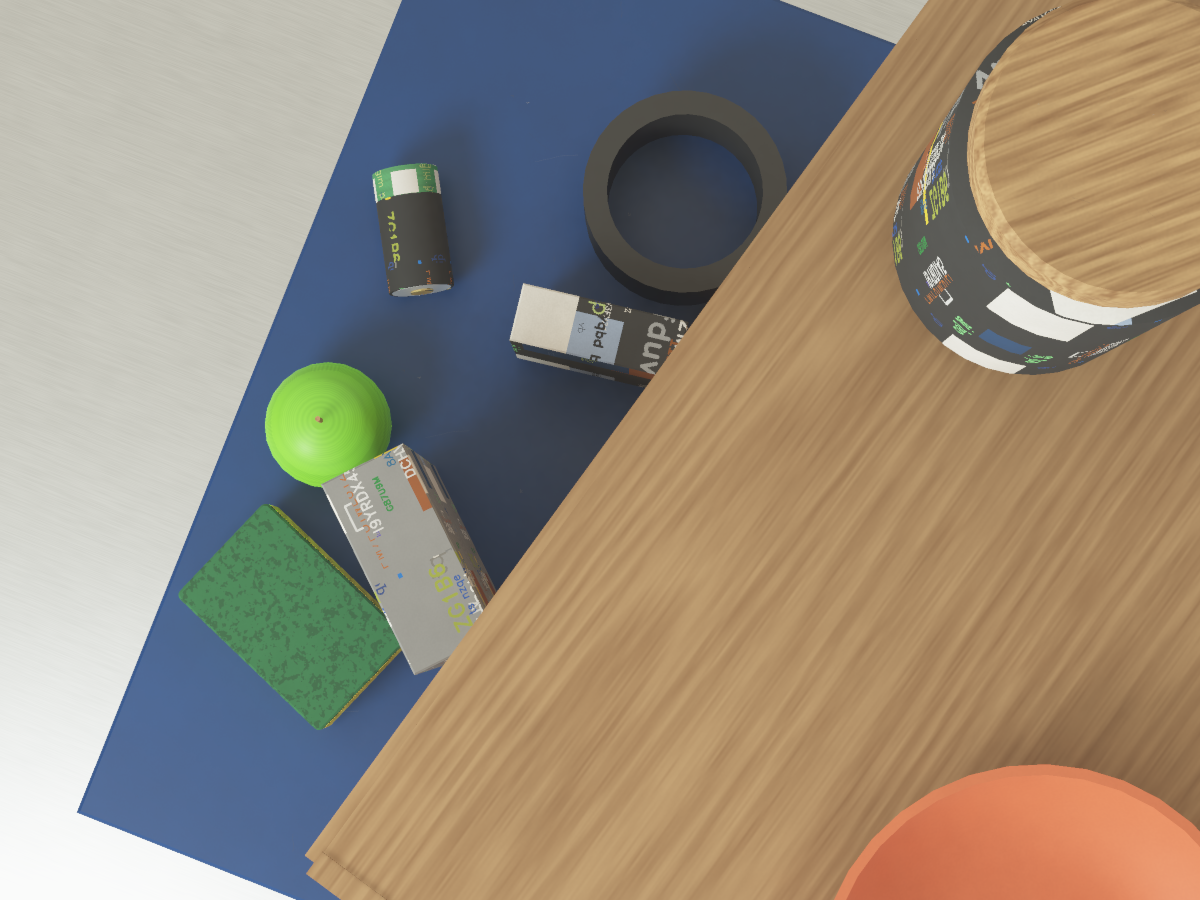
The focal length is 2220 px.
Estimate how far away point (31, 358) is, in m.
1.823
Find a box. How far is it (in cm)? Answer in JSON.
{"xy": [592, 336], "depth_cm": 104.5}
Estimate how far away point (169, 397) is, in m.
1.819
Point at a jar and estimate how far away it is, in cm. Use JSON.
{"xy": [1061, 190], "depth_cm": 51.9}
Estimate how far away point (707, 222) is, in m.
1.126
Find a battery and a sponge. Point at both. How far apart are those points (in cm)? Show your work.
Battery: at (413, 230), depth ≈ 109.4 cm
Sponge: at (293, 616), depth ≈ 108.3 cm
Difference across the image ≈ 19.8 cm
Depth difference = 109.4 - 108.3 = 1.1 cm
Distance = √(difference across the image² + depth difference²) = √(19.8² + 1.1²) = 19.8 cm
